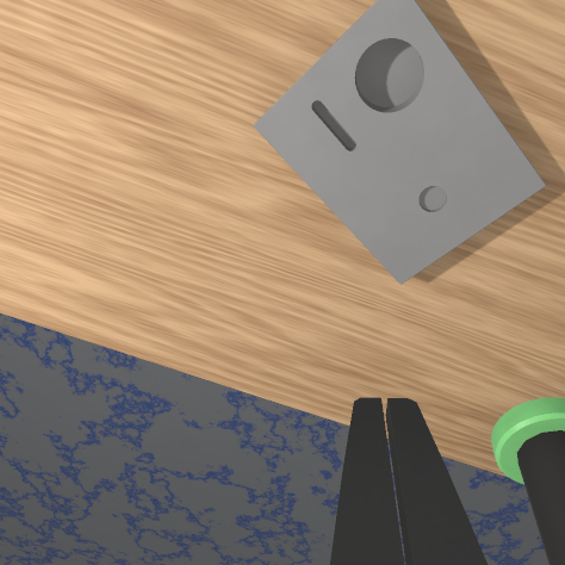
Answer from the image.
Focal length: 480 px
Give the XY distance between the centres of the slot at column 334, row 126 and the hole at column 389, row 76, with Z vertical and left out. 4.0 centimeters
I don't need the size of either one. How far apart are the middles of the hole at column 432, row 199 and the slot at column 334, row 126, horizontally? 7.4 centimeters
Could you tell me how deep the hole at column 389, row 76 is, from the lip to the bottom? 1.6 centimeters
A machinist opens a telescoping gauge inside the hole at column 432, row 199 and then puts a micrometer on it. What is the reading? 1.7 centimeters
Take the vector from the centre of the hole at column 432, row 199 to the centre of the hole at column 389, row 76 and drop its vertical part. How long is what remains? 7.6 centimeters
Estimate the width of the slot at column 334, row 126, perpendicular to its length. 0.7 centimeters
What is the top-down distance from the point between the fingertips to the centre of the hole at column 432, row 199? 6.0 centimeters
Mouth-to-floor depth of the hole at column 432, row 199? 0.3 centimeters
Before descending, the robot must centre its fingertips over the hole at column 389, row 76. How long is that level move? 2.3 centimeters
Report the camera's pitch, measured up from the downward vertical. 32 degrees
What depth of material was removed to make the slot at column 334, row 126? 0.8 centimeters
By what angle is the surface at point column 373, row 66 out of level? 0 degrees
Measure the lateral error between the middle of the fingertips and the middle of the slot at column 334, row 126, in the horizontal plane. 2.4 centimeters
